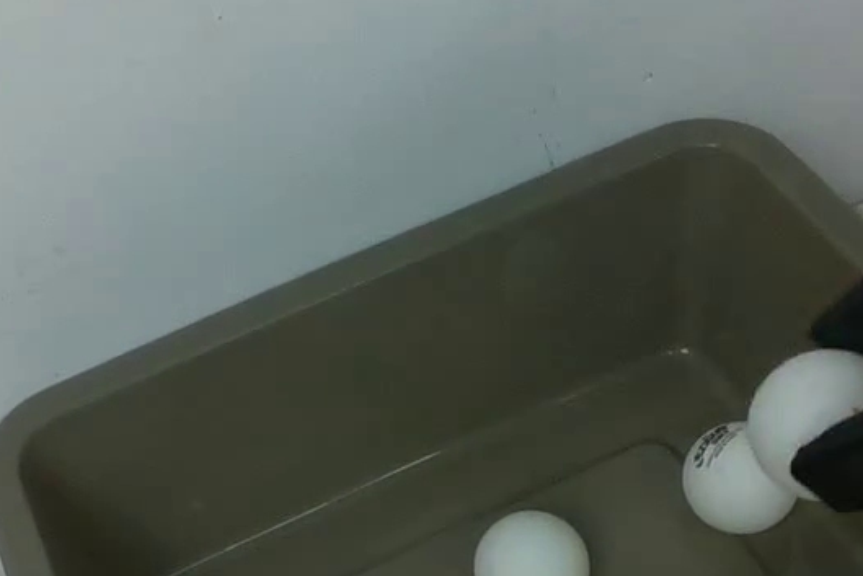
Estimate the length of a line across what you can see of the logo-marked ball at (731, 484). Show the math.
Real span ≈ 4.0 cm
Endpoints: (698, 438), (765, 531)
Span in pixels = sqrt((765 - 698)^2 + (531 - 438)^2) = 115 px
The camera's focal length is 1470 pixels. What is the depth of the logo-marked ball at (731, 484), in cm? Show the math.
Depth = focal length * real span / span in pixels = 1470 * 4.0 / 115 = 51.1 cm
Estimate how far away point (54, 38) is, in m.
0.40
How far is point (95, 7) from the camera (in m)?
0.40
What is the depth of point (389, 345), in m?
0.53
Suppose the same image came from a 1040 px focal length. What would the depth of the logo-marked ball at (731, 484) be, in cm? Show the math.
Depth = focal length * real span / span in pixels = 1040 * 4.0 / 115 = 36.2 cm
